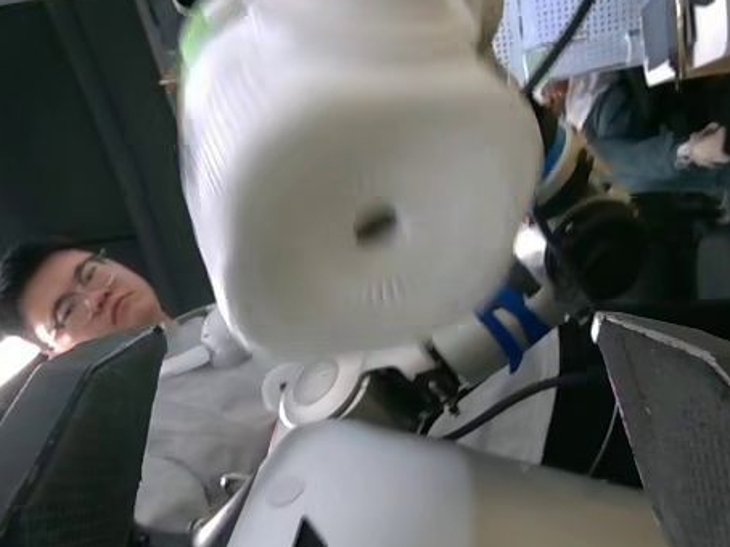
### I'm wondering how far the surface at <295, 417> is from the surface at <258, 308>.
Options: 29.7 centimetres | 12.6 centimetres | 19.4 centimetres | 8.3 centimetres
29.7 centimetres

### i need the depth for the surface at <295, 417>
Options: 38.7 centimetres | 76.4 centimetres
38.7 centimetres

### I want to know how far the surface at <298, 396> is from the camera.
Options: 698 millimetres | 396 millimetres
396 millimetres

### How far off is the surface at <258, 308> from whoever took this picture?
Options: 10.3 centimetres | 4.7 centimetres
10.3 centimetres

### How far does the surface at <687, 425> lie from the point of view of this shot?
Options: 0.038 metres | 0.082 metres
0.082 metres

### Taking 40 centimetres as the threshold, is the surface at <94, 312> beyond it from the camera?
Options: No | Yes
Yes

